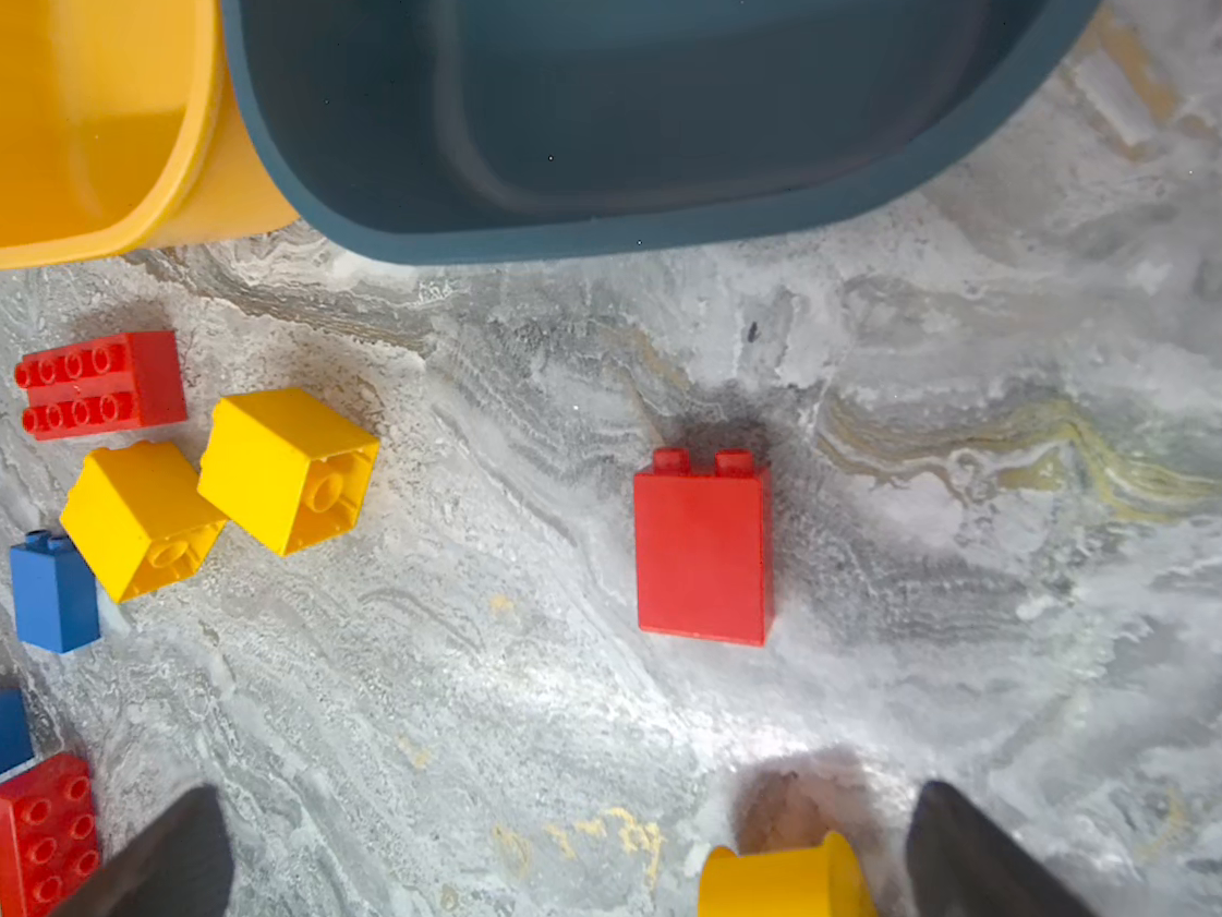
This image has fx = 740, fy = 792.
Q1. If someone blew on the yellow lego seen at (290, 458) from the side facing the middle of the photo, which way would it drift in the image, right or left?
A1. left

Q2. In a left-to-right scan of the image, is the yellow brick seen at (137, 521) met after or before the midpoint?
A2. before

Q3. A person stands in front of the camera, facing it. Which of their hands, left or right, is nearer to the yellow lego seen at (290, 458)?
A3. right

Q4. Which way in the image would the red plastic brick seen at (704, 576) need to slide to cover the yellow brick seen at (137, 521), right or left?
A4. left

